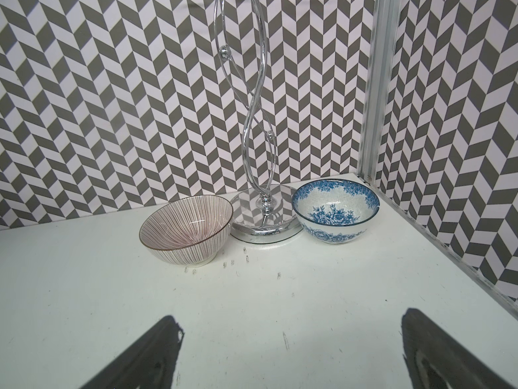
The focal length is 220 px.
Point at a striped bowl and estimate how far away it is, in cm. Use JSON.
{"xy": [183, 233], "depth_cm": 37.0}
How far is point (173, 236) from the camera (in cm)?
35.3
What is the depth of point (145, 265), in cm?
33.0
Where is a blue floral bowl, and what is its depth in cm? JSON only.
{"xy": [335, 205], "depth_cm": 39.3}
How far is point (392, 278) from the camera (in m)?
0.283
